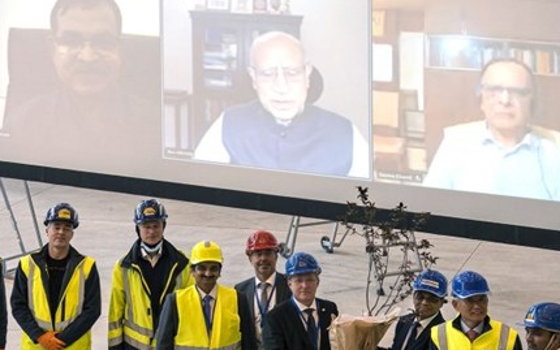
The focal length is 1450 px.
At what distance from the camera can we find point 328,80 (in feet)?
35.6

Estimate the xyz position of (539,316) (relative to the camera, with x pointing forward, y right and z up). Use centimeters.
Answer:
(677, 121, -66)

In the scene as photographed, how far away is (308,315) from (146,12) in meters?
4.56

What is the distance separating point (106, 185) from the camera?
39.8 feet

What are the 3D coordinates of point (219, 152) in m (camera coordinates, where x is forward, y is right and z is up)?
(11.52, -0.48, 0.17)

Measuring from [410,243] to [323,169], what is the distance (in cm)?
94

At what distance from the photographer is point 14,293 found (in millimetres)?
8729

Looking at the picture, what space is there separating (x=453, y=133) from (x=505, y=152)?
0.44 metres

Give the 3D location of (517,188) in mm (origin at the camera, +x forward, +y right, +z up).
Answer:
(10097, 1651, -91)

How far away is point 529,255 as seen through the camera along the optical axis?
1440cm

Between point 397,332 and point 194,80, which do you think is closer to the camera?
point 397,332

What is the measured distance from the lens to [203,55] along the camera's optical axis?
37.8 feet

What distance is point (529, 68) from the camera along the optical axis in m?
10.0

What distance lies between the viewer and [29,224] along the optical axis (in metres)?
15.8

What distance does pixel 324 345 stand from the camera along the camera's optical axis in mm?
7871

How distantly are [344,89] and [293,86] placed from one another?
1.57ft

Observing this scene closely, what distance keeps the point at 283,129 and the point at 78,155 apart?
6.96 ft

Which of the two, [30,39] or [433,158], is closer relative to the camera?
[433,158]

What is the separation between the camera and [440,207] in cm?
1047

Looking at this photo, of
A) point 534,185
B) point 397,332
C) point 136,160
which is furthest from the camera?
point 136,160

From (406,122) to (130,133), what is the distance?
257cm

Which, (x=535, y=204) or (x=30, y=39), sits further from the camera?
(x=30, y=39)

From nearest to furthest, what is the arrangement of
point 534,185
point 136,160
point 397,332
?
1. point 397,332
2. point 534,185
3. point 136,160
